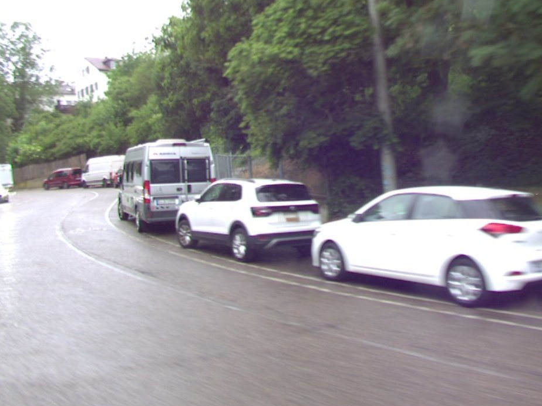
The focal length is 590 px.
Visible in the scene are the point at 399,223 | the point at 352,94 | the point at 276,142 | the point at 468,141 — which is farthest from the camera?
the point at 468,141

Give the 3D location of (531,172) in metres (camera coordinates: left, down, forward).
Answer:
(-7.35, -0.82, 15.85)

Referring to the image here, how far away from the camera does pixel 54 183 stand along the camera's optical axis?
58.6 metres

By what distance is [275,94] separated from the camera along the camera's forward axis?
12763mm

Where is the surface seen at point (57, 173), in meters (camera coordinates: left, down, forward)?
(20.14, -2.80, 58.24)

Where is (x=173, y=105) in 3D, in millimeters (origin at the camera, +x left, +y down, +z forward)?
(5394, -5346, 33507)

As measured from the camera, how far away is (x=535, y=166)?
634 inches

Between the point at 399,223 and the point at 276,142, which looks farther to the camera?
the point at 276,142

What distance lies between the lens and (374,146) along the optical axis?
47.8 feet

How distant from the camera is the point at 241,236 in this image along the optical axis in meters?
11.4

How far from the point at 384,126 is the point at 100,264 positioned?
664cm

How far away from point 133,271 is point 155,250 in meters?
3.00

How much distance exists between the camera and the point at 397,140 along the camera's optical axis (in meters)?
13.0

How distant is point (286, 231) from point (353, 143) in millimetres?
4051

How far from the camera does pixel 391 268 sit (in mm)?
8150

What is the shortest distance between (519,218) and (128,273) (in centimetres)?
672

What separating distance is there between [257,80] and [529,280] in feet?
25.2

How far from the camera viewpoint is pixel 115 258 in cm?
1253

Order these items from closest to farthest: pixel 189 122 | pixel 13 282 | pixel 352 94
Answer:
pixel 13 282
pixel 352 94
pixel 189 122

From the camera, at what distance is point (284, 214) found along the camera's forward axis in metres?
11.2

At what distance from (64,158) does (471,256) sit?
64.0 metres

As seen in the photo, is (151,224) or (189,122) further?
(189,122)

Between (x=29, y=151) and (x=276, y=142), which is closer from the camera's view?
(x=276, y=142)
